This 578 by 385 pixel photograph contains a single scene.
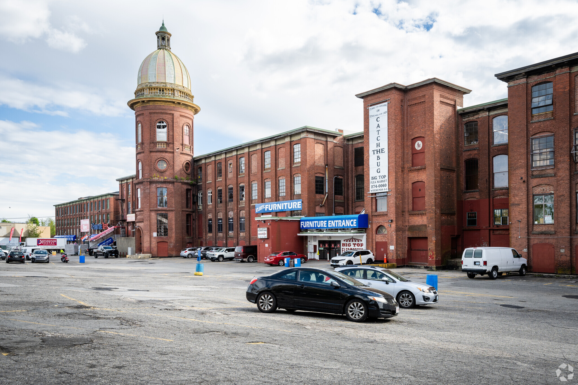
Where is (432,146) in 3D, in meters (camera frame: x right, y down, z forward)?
(12.25, -3.92, 37.25)

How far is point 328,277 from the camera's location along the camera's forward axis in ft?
40.5

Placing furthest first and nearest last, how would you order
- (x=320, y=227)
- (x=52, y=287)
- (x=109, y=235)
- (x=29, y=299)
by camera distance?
(x=109, y=235), (x=320, y=227), (x=52, y=287), (x=29, y=299)

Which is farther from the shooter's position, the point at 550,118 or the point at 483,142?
the point at 483,142

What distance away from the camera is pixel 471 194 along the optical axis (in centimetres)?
3878

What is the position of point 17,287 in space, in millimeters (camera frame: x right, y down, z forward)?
(-11410, 3992, 18406)

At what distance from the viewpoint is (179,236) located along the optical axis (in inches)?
2470

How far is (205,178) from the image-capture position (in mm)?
64875

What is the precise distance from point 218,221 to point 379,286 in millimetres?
48438

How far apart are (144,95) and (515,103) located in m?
47.5

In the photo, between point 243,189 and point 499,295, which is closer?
point 499,295

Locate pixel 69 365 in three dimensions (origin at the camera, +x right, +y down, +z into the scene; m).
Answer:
(-3.50, 2.77, 6.98)

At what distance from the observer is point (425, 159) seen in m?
38.1

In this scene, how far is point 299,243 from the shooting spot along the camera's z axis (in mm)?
47625

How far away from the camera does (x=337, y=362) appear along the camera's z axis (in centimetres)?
758

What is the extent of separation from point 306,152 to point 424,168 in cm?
1386

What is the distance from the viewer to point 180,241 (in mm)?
62906

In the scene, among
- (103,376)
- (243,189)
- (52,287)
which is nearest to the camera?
(103,376)

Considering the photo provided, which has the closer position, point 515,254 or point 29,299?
point 29,299

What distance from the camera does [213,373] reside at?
22.3 feet

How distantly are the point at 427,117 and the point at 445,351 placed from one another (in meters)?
32.1

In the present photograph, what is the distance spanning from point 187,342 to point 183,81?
59.1m

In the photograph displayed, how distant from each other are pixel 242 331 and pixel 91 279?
17.2 meters
